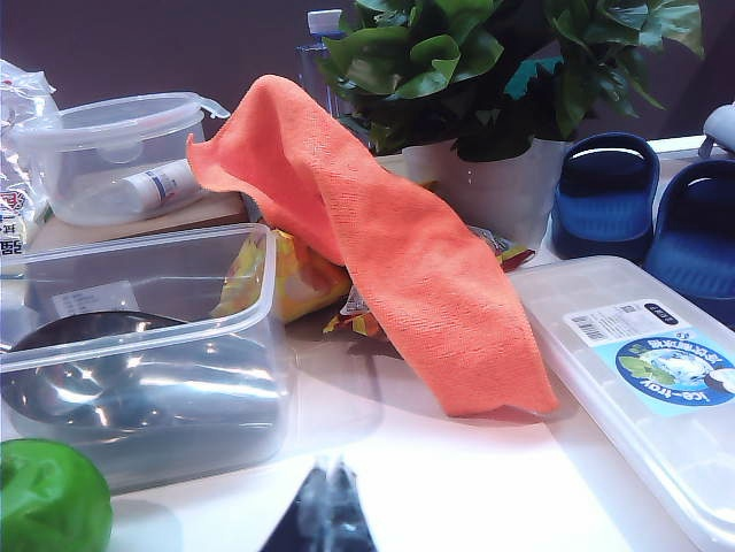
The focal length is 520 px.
Input: How far in front of the tool tip does the potted plant @ 450,75 sit along the tool axis, ignoring sideways offset?
Output: 0.272 m
Input: How far in front of the tool tip does the orange towel @ 432,282 sit along the tool axis, ignoring sideways offset?
Output: 0.217 m
Input: how much do we translate the arm in the plane at right angles to the fingers to target the potted plant @ 450,75
Output: Right 0.050 m, then up 0.019 m
